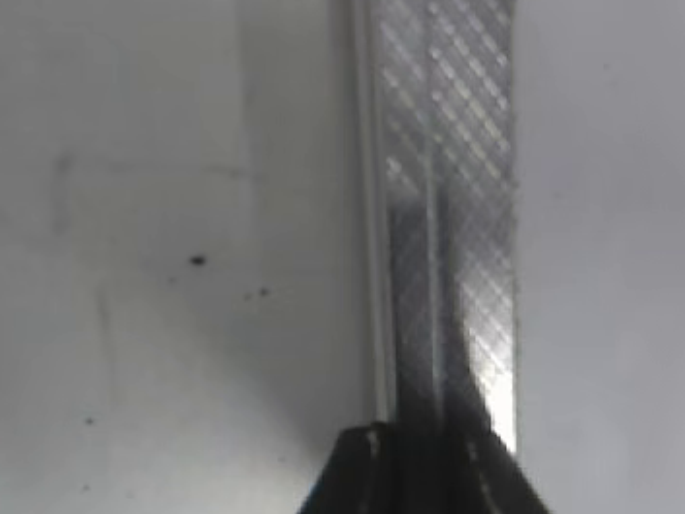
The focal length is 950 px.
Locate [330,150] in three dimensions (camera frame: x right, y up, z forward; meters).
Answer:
(-0.001, 0.013, 0.114)

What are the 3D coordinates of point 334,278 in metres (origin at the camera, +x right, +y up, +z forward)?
(-0.001, -0.003, 0.119)

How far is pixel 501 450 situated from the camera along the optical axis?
4.30 inches

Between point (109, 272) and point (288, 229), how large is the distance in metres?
0.02

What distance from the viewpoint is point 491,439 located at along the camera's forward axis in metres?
0.12

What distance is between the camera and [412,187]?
0.352 ft

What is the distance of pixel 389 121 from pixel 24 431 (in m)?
0.06

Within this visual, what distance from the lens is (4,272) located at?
114 millimetres

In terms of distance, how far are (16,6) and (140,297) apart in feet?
0.12

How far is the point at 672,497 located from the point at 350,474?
5.6 centimetres

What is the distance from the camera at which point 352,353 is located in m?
0.12

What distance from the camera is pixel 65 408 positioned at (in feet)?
0.39

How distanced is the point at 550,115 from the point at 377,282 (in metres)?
0.03

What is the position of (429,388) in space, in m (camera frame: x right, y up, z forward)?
(0.010, -0.015, 0.111)

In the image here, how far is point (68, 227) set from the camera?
11.3 centimetres

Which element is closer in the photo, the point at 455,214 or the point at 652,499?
the point at 455,214

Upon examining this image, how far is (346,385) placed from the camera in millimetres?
124

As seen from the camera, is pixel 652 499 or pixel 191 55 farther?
pixel 652 499

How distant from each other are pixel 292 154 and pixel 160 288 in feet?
0.07

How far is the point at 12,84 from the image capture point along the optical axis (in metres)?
0.11
